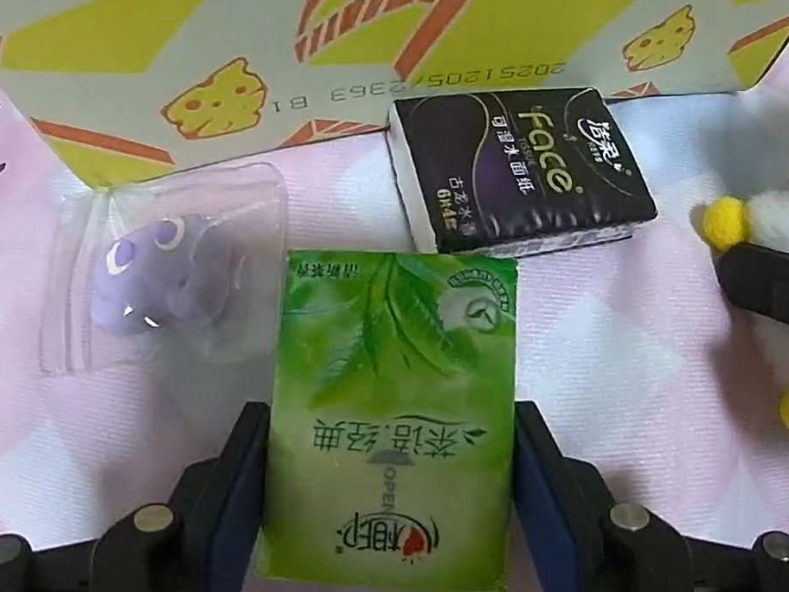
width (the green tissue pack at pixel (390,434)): 48 millimeters
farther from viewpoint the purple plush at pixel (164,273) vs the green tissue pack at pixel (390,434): the purple plush
